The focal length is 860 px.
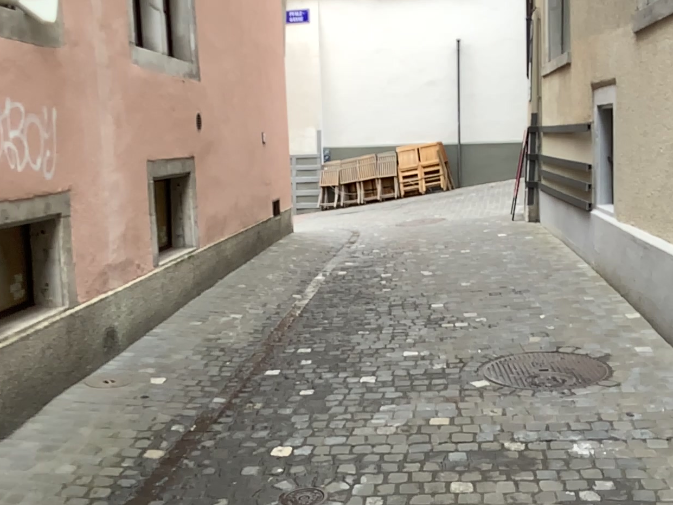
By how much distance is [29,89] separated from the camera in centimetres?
442

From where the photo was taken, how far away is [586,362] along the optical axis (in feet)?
15.9

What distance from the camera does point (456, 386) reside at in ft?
15.2

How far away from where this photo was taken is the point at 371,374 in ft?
16.3

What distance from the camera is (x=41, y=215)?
14.7ft

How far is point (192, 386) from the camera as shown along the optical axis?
4940mm

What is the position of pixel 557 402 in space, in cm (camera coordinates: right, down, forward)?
(110, 74, 425)

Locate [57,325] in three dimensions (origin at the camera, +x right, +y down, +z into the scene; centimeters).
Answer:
(-147, 38, 463)

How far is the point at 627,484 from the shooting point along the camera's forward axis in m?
3.32

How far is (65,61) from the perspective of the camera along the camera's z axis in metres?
4.91

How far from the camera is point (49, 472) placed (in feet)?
12.5
